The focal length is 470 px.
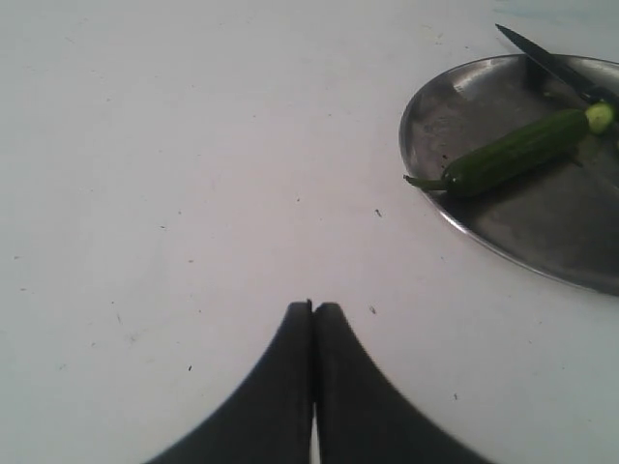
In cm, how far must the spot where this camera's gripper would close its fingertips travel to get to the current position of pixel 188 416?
14.1

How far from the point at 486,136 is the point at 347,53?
7.83 inches

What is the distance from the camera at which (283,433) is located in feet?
0.21

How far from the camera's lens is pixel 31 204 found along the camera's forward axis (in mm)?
345

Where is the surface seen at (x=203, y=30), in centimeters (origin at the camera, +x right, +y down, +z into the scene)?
(-12.4, -21.4, 56.9)

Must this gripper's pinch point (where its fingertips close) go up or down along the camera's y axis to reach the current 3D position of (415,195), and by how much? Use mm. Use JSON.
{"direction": "up", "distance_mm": 42}

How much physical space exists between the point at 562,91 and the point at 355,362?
413 mm

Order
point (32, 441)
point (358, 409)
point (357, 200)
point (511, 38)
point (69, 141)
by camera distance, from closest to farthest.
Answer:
point (358, 409), point (32, 441), point (357, 200), point (69, 141), point (511, 38)

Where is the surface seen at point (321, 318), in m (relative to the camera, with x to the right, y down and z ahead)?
(0.003, 0.024, 0.105)

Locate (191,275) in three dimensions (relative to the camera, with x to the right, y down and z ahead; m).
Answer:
(-0.072, 0.040, 0.292)

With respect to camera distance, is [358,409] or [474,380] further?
[474,380]

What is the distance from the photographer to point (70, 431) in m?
0.23

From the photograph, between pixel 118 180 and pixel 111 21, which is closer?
pixel 118 180

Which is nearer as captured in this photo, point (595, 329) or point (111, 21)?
point (595, 329)

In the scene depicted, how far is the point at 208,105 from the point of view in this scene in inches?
17.39

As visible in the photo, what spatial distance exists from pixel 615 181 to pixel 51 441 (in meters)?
0.38

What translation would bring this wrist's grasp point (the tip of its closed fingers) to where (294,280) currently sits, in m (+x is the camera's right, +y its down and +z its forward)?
(-0.010, 0.011, 0.167)

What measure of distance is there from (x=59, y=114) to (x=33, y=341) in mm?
247

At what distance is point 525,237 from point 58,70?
18.63 inches

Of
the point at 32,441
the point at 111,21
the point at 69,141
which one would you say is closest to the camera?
the point at 32,441

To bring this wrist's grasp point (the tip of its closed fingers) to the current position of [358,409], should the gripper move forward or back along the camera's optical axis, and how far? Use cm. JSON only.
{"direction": "back", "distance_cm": 4.8}

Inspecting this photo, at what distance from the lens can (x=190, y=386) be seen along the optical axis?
0.787 feet

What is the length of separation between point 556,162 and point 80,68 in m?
0.46

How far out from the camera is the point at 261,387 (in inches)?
3.10

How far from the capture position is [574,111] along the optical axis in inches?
14.19

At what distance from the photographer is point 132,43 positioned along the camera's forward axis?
546 mm

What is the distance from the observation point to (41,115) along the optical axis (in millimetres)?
435
